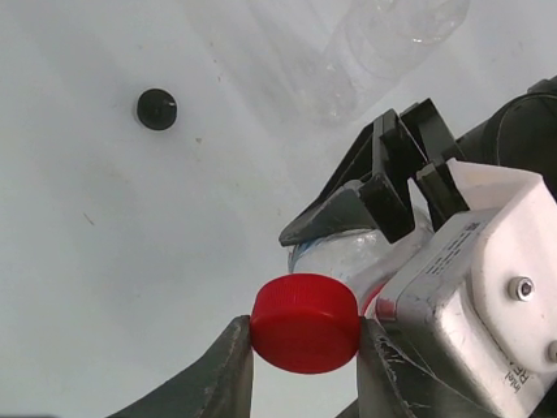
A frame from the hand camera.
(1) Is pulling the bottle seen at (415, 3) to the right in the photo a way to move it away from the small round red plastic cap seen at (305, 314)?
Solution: yes
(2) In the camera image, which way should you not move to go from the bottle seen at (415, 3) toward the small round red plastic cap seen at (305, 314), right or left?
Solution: right
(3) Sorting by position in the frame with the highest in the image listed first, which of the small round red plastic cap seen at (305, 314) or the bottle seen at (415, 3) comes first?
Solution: the bottle
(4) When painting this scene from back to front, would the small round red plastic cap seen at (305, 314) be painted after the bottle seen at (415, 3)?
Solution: yes
